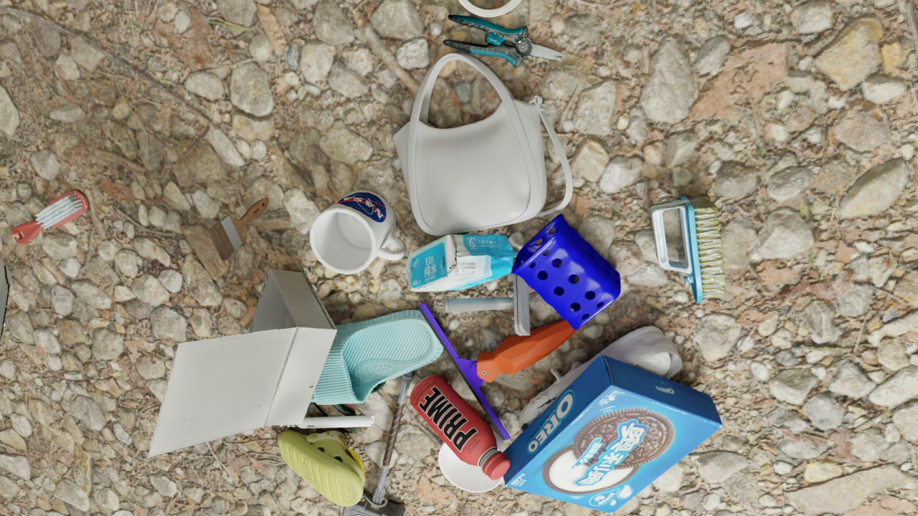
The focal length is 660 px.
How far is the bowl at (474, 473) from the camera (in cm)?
100.7
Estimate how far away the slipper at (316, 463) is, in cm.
106.5
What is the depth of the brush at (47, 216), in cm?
104.0
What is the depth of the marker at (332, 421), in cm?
105.0
